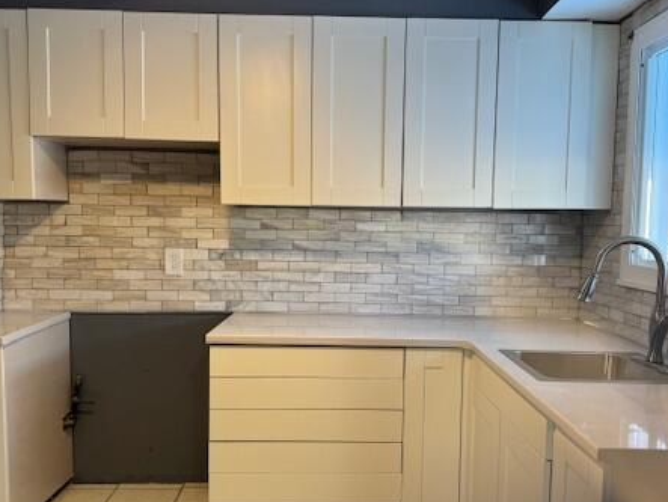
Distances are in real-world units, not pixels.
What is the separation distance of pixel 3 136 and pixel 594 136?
2.43m

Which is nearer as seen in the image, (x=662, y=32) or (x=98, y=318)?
(x=662, y=32)

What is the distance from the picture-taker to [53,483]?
285cm

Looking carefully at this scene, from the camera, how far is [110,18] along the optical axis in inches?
105

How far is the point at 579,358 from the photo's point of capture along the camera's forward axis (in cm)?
220

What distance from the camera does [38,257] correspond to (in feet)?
9.98

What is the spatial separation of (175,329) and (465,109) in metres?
1.64

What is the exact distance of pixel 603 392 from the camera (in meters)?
1.64

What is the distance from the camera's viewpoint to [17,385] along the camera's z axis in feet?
8.34

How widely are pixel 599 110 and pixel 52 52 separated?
225cm

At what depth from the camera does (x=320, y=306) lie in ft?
9.92

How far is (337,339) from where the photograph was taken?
2.42m

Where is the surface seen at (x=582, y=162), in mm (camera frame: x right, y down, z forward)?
(1043, -371, 2681)

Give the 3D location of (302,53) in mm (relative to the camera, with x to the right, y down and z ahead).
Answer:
(-127, -803, 2664)

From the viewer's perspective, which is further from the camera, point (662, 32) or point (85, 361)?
point (85, 361)

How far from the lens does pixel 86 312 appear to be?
9.96 feet

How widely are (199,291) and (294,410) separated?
87cm

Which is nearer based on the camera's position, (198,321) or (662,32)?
(662,32)

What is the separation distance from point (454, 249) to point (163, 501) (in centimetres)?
175

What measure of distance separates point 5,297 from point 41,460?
2.60 feet

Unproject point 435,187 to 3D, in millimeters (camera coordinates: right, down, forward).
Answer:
(424, -263, 2690)
